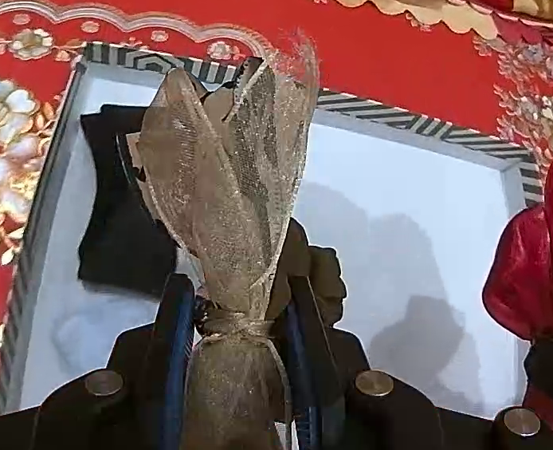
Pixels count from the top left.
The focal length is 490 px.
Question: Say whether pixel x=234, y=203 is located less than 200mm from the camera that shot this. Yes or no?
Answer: Yes

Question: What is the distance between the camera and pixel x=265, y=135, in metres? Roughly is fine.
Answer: About 0.10m.

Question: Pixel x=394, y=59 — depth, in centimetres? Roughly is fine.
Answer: Around 38cm.

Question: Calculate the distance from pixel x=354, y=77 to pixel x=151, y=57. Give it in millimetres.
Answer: roughly 161mm

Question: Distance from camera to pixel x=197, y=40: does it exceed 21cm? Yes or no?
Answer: Yes

